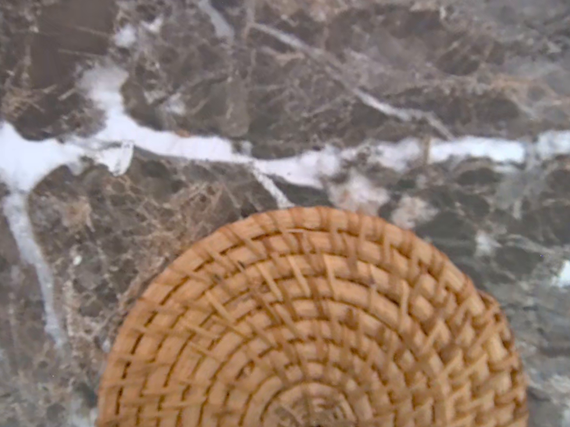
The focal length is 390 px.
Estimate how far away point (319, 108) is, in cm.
9.6
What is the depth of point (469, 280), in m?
0.095
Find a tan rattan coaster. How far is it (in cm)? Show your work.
Position in the image: (312, 336)
Endpoints: (99, 396), (525, 396)
Apparent span = 525 - 99 = 426 px
Real span ≈ 10.5 cm
Distance = focal length · real span / apparent span = 390 · 10.5 / 426 = 9.6 cm
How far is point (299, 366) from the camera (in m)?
0.096
